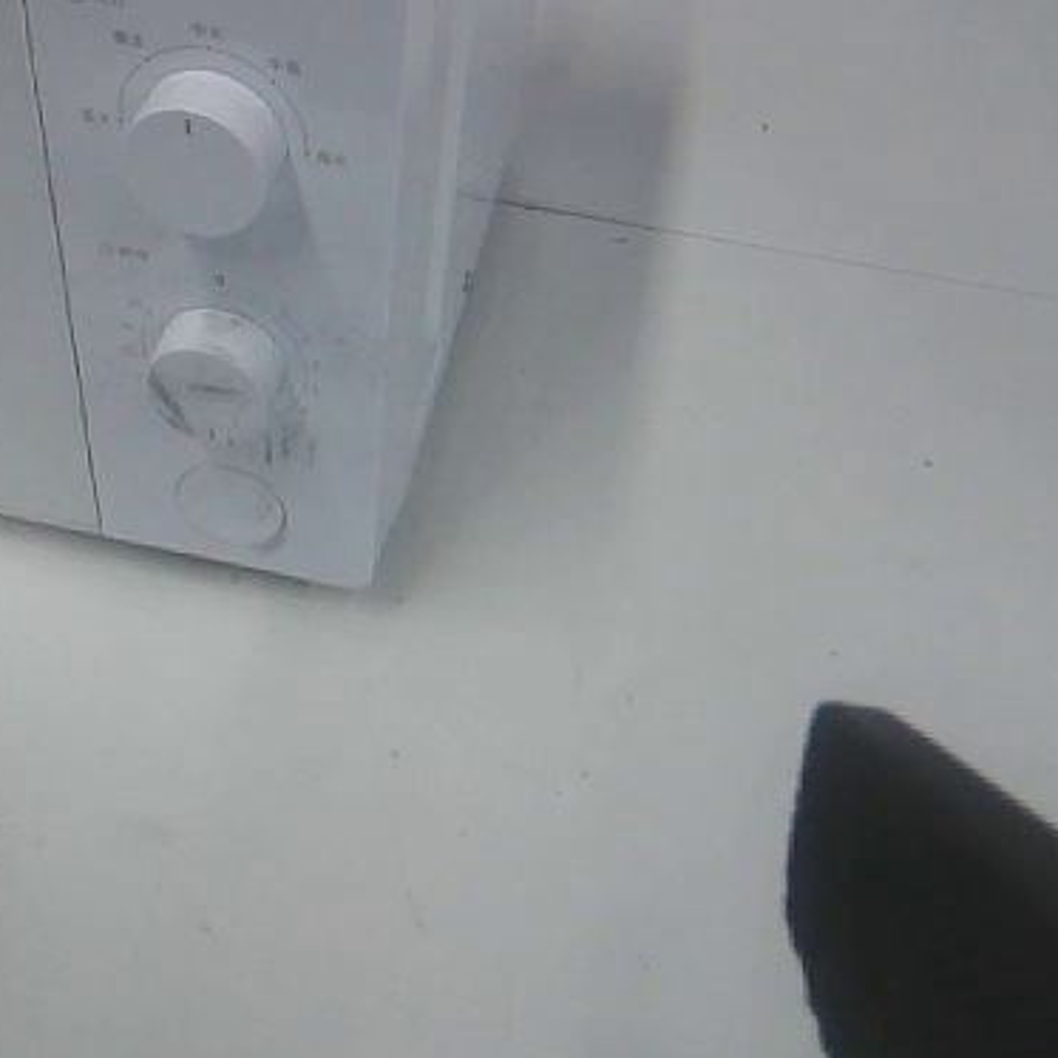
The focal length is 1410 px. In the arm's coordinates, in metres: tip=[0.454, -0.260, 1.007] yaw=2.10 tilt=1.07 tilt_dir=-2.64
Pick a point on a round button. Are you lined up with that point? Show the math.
Round button: pixel (202, 143)
Where the gripper would land if lowered straight down: below the image
Offset right in the image ≈ -0.033 m
Offset up in the image ≈ 0.215 m
Image right, in the arm's axes = (cos(yaw), sin(yaw)) = (cos(2.10), sin(2.10)) = (-0.505, 0.863)
Image up, in the arm's axes = (-sin(yaw), cos(yaw)) = (-0.863, -0.505)
Move = offset right × image right + offset up × image up = -0.033 × (-0.505, 0.863) + 0.215 × (-0.863, -0.505) = (-0.169, -0.137) m
New position = tip + move = (0.454, -0.260) + (-0.169, -0.137) = (0.285, -0.397) m
Length of the move = √((-0.169)² + (-0.137)²) = 0.218 m
Lined up (within 0.02 m)? 0.218 ≥ 0.02, so no
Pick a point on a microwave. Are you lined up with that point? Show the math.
Microwave: pixel (32, 168)
Where the gripper would land if lowered straight down: below the image
Offset right in the image ≈ -0.079 m
Offset up in the image ≈ 0.241 m
Image right, in the arm's axes = (cos(yaw), sin(yaw)) = (cos(2.10), sin(2.10)) = (-0.505, 0.863)
Image up, in the arm's axes = (-sin(yaw), cos(yaw)) = (-0.863, -0.505)
Move = offset right × image right + offset up × image up = -0.079 × (-0.505, 0.863) + 0.241 × (-0.863, -0.505) = (-0.168, -0.190) m
New position = tip + move = (0.454, -0.260) + (-0.168, -0.190) = (0.286, -0.450) m
Length of the move = √((-0.168)² + (-0.190)²) = 0.254 m
Lined up (within 0.02 m)? 0.254 ≥ 0.02, so no
